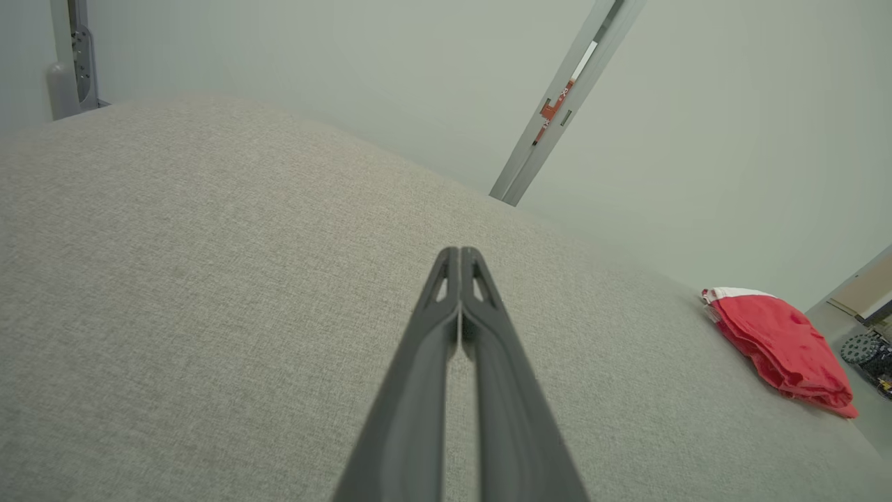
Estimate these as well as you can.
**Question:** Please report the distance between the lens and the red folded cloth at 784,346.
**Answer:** Approximately 411 mm.

